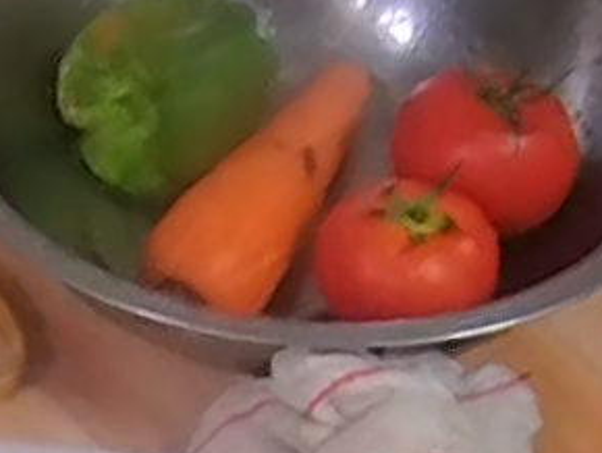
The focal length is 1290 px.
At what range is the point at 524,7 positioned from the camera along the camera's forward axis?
0.59 meters

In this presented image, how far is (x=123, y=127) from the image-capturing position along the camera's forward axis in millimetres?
548

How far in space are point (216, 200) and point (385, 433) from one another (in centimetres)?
13.7

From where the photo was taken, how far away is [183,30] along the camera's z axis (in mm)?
533

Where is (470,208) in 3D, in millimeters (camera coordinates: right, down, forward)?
(64, -7, 492)

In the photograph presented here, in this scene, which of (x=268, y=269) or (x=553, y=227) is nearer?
(x=268, y=269)

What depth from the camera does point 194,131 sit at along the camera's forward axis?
0.55 m

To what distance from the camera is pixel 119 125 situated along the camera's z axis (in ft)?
1.80

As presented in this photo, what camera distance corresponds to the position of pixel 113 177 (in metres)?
0.56

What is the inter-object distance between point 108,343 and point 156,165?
99 millimetres

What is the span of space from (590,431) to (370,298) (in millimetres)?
98

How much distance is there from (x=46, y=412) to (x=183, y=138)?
0.14m

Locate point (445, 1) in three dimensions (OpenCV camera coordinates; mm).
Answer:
(67, -104, 604)

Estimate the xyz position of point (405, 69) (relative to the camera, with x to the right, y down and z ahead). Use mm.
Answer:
(48, -72, 594)

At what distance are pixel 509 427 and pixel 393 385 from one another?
2.10 inches

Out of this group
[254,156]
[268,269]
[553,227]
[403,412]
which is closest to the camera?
[403,412]

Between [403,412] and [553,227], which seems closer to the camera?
[403,412]

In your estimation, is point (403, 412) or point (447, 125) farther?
point (447, 125)

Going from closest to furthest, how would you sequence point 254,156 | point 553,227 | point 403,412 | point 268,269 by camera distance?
point 403,412 → point 268,269 → point 254,156 → point 553,227

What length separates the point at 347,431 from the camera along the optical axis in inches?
15.60

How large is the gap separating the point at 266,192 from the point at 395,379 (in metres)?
0.12

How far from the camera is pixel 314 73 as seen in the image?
0.64 meters

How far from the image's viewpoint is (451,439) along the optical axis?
0.40 metres
